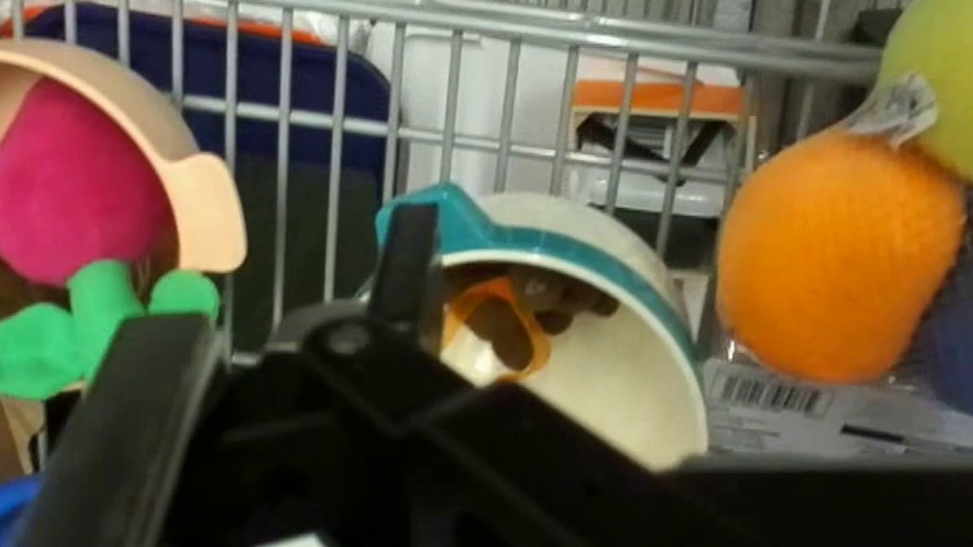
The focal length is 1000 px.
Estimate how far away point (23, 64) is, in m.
0.311
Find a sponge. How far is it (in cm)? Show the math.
Position in the image: (842, 224)
Edges: (769, 366), (889, 145)
Span in the image = sqrt((889 - 769)^2 + (366 - 145)^2) = 251 px
Real span ≈ 7.7 cm
Depth = focal length * real span / span in the image = 1000 * 7.7 / 251 = 30.7 cm
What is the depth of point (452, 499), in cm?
9.0
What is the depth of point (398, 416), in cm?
9.7
